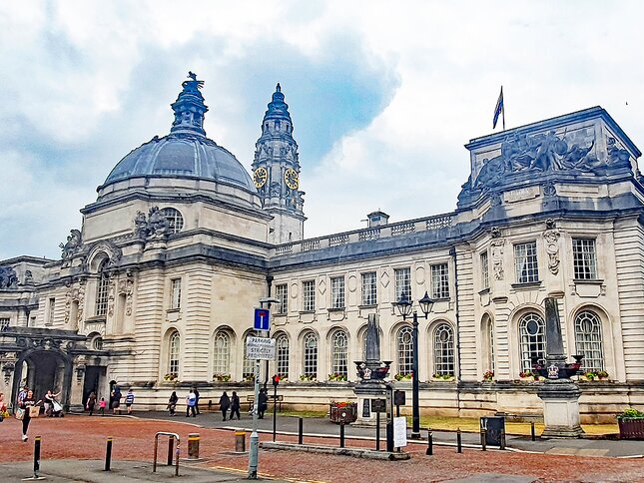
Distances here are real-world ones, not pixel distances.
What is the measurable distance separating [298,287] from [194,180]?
12513 millimetres

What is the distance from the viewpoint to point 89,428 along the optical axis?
3038cm

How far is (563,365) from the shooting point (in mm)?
24324

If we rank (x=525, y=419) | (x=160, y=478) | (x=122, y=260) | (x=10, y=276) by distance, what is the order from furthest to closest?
1. (x=10, y=276)
2. (x=122, y=260)
3. (x=525, y=419)
4. (x=160, y=478)

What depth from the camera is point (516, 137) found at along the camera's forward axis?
35.5 metres

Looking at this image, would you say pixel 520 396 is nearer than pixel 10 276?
Yes

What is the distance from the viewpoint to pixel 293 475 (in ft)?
53.0

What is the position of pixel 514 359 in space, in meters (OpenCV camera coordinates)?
(9.27, 5.70, 32.06)

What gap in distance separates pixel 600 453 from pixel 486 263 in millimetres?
16906

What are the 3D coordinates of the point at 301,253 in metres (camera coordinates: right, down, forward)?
(-1.47, 0.87, 46.52)

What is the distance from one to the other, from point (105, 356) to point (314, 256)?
15.5 m

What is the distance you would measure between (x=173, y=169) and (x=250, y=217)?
7.10 metres

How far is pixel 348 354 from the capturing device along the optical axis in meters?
42.7

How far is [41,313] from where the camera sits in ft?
181

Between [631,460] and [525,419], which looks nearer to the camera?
[631,460]

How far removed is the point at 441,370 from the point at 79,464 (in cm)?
2456

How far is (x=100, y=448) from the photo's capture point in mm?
22236

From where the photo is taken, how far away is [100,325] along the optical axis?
46.2 meters

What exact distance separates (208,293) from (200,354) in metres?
3.95

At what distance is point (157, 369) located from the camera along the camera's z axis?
142 ft

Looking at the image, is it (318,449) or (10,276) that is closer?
(318,449)

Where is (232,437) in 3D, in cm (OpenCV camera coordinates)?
(-353, 770, 2605)

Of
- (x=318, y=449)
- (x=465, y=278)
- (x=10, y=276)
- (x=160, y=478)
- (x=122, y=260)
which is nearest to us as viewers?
(x=160, y=478)
